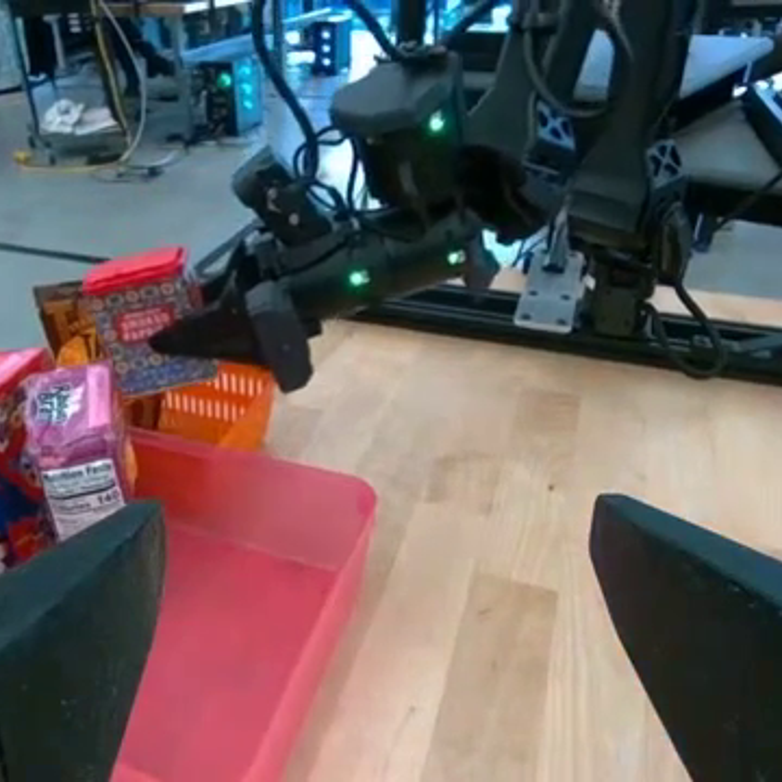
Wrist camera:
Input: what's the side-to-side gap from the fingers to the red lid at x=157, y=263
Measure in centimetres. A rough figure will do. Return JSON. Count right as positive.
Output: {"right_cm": -10}
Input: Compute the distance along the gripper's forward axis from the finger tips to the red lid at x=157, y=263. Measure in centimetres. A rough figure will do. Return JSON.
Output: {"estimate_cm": 33}
